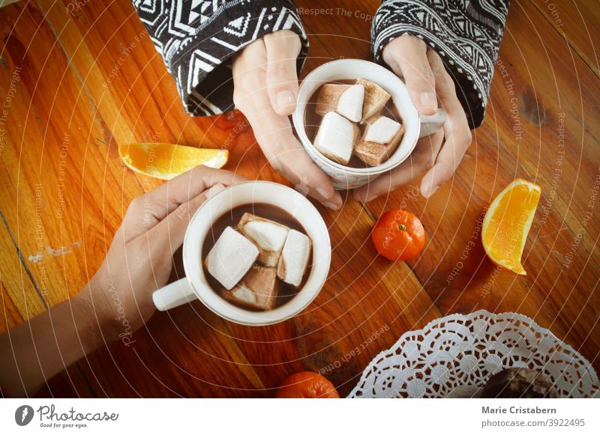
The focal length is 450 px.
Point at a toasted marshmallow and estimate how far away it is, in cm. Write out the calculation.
Pixel: (231, 257)
Edges: (220, 282), (241, 234)
Apparent size = √((241 - 220)² + (282 - 234)²) = 52 px
True size ≈ 3.3 cm
Distance from the camera = focal length · true size / apparent size = 450 · 3.3 / 52 = 28.6 cm
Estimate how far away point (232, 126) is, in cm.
33.2
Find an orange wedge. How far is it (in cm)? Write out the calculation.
Pixel: (169, 159)
Edges: (121, 158), (226, 159)
Apparent size = √((226 - 121)² + (159 - 158)²) = 105 px
True size ≈ 7.5 cm
Distance from the camera = focal length · true size / apparent size = 450 · 7.5 / 105 = 32.1 cm
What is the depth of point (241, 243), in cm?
28.5
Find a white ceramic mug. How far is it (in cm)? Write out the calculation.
Pixel: (203, 230)
Edges: (154, 301), (320, 216)
Apparent size = √((320 - 154)² + (301 - 216)²) = 186 px
True size ≈ 11.8 cm
Distance from the camera = focal length · true size / apparent size = 450 · 11.8 / 186 = 28.5 cm
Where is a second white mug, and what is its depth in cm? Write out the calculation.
Pixel: (399, 101)
Edges: (298, 90), (417, 140)
Apparent size = √((417 - 298)² + (140 - 90)²) = 129 px
True size ≈ 8.3 cm
Distance from the camera = focal length · true size / apparent size = 450 · 8.3 / 129 = 29.0 cm
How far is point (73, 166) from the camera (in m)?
0.312
